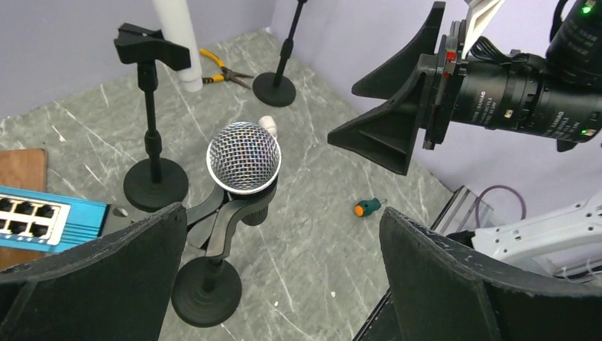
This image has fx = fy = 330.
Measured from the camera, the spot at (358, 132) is 29.4 centimetres away.
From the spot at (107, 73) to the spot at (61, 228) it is 55.0 centimetres.
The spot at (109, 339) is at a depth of 8.7 centimetres.
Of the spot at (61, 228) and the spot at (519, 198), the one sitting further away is the spot at (519, 198).
